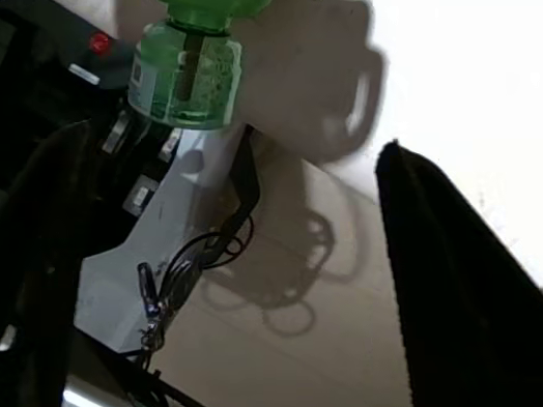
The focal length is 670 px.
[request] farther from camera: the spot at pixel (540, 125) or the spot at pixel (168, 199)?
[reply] spot at pixel (168, 199)
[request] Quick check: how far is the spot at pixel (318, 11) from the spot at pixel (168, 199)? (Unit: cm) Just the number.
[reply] 61.6
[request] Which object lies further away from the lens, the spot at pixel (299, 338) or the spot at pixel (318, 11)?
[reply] spot at pixel (299, 338)
